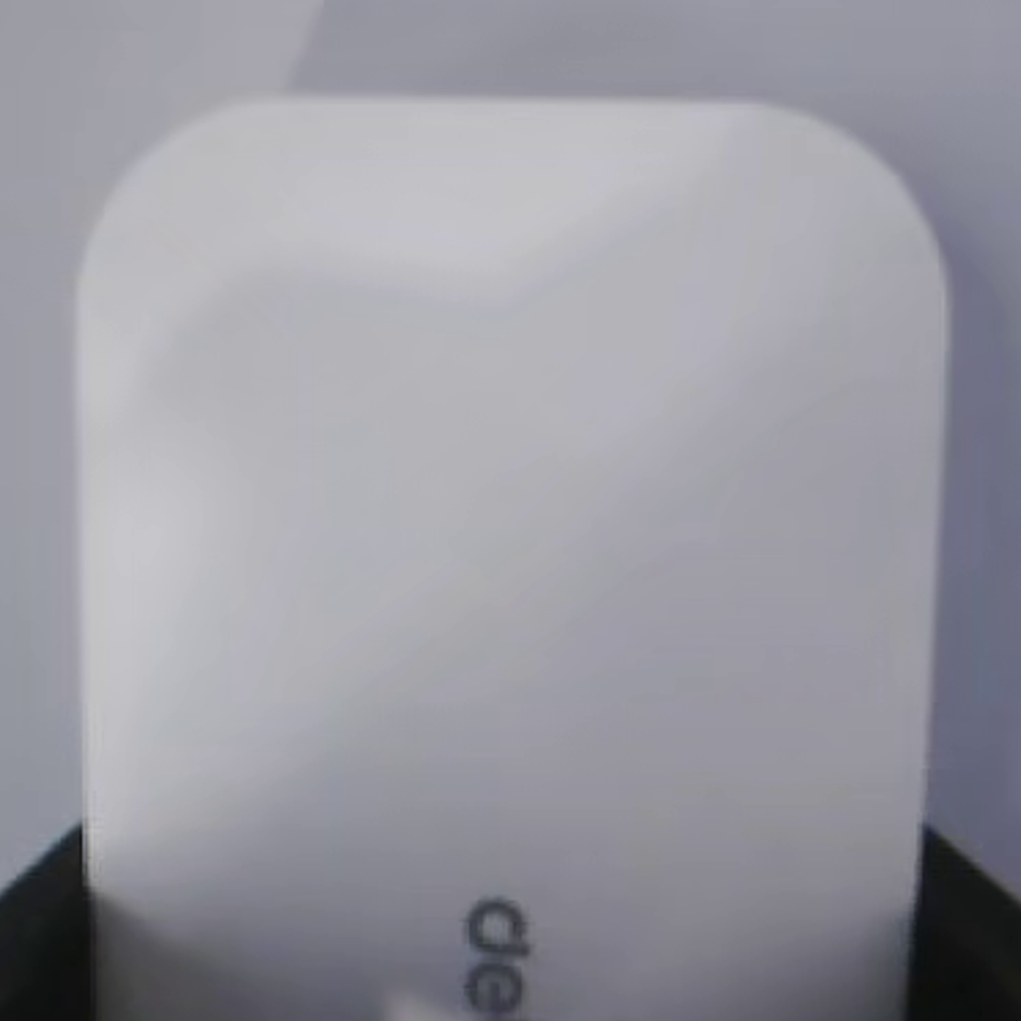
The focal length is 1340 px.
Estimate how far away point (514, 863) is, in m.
0.09
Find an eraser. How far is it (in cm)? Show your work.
Position in the image: (500, 550)
Edges: (83, 708), (929, 708)
Span in pixels = 929 - 83 = 846 px
Physical span ≈ 5.9 cm
Depth = focal length · physical span / span in pixels = 1340 · 5.9 / 846 = 9.3 cm
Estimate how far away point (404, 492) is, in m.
0.09
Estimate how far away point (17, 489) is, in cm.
13.0
